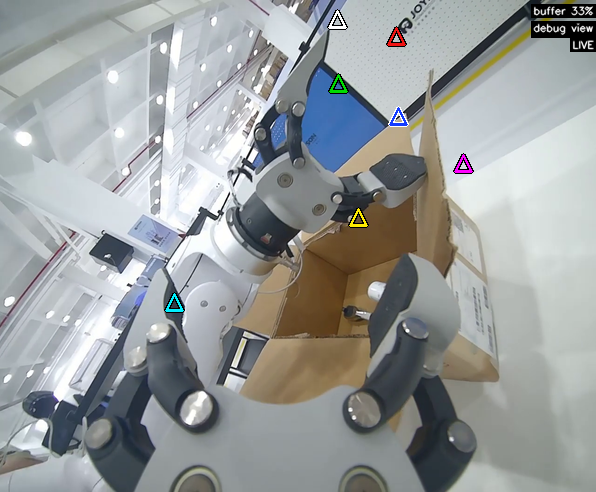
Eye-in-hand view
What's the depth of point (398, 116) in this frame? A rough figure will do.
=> Around 2.1m.
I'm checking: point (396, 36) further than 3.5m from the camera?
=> No.
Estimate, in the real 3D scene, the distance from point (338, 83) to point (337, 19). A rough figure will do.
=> It's about 0.5m.
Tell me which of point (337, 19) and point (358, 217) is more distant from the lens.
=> That's point (337, 19).
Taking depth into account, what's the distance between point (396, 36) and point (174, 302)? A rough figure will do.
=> I'd say 2.4m.
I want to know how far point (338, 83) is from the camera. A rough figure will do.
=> Somewhere near 2.0m.
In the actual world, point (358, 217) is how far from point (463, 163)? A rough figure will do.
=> Straight line: 1.3m.
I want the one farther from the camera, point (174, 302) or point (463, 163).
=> I'd go with point (463, 163).
